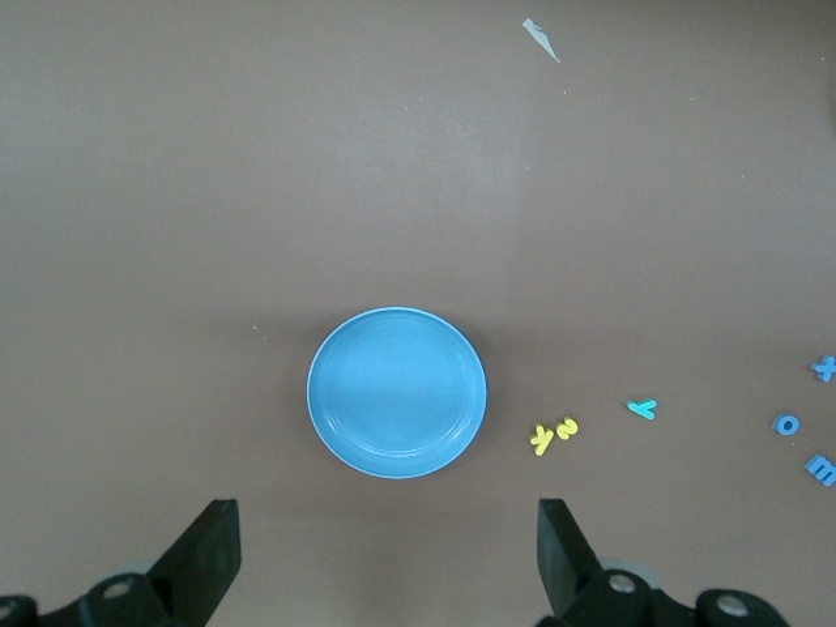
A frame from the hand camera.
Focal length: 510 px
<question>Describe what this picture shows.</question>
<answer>A round blue dish sits on a plain brownish-grey surface with small yellow, teal and blue letter-like pieces to its right, and two black gripper fingers show at the bottom edge.</answer>
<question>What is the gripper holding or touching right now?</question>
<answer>Nothing</answer>
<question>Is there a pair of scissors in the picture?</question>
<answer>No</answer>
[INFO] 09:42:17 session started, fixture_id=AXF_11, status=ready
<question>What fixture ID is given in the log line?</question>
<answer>AXF_11</answer>
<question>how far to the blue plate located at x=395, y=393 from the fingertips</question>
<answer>41.4 centimetres</answer>
